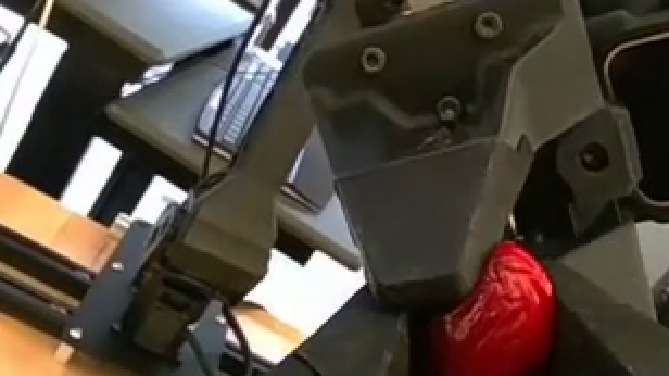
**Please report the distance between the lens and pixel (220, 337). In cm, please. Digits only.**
63.3

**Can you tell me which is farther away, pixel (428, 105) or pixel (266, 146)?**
pixel (266, 146)

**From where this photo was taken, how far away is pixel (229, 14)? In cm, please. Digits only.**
111.6

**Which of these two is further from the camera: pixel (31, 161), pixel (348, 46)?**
pixel (31, 161)

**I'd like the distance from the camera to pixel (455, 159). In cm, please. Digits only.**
12.6

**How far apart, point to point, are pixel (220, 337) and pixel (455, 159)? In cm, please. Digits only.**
53.9

